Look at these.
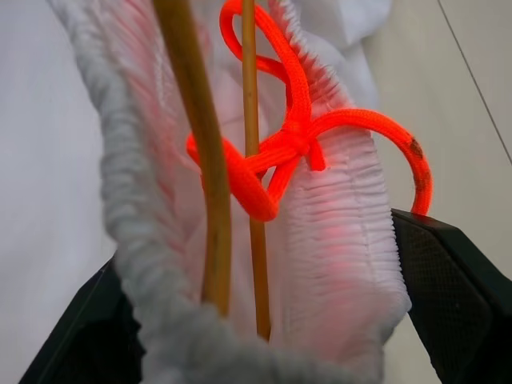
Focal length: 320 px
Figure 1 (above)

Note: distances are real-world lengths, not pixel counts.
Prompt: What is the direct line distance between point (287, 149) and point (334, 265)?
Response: around 1.3 in

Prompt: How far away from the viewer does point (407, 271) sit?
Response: around 3.1 in

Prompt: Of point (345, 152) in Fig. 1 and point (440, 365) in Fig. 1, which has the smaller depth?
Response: point (440, 365) in Fig. 1

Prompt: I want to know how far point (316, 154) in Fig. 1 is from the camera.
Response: around 3.5 in

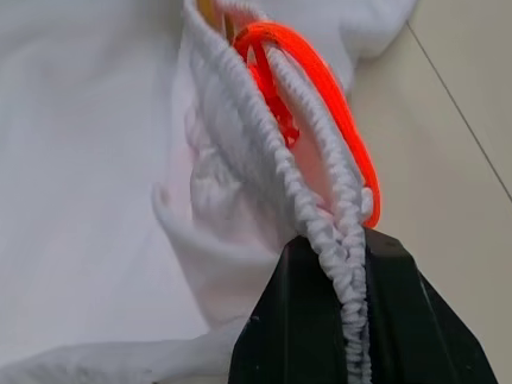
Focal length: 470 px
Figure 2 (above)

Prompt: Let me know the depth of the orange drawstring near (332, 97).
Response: around 4.0 in

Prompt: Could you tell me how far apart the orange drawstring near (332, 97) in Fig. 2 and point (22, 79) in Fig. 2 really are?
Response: around 7.8 in

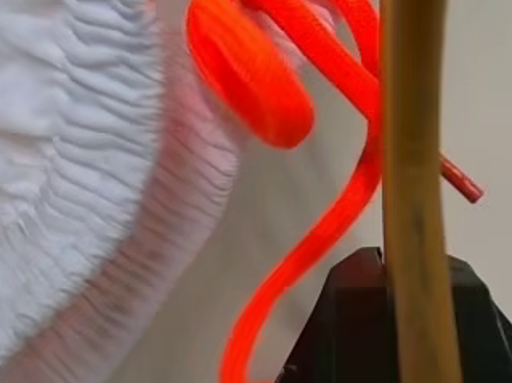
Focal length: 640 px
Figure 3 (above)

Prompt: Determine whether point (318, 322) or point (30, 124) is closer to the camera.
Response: point (318, 322)

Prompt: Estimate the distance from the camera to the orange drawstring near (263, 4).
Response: around 3.6 in

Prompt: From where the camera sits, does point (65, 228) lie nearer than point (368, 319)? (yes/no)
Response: no

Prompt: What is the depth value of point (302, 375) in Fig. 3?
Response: around 2.6 in

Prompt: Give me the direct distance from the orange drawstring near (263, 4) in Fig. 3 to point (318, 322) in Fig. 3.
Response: around 1.8 in

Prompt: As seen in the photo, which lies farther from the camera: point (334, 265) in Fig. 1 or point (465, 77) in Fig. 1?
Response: point (465, 77) in Fig. 1

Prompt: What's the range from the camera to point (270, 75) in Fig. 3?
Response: around 3.3 in

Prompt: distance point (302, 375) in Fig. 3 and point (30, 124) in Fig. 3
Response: around 2.3 in

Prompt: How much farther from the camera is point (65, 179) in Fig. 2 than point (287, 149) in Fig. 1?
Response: 5.6 in

